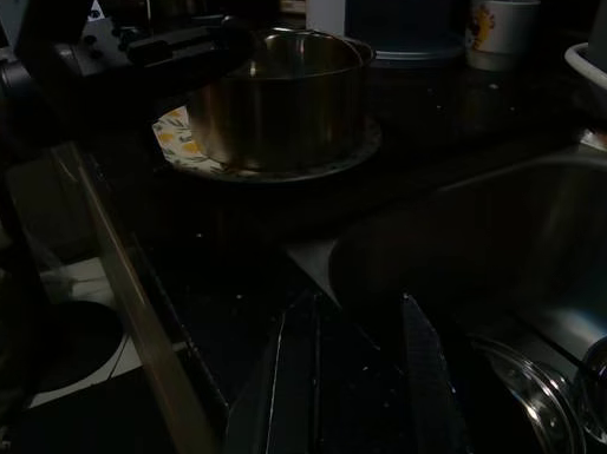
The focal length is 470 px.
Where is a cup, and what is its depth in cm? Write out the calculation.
Position in the image: (501, 22)
Edge pixels: (468, 26), (530, 37)
Apparent size = √((530 − 468)² + (37 − 26)²) = 63 px
True size ≈ 8.0 cm
Depth = focal length × true size / apparent size = 470 × 8.0 / 63 = 59.7 cm
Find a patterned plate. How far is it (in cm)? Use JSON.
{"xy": [183, 152], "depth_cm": 35.7}
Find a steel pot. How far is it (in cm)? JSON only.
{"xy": [288, 112], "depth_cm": 31.7}
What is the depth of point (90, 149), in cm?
38.6
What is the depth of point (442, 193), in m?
0.416
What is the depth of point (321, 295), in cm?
24.4
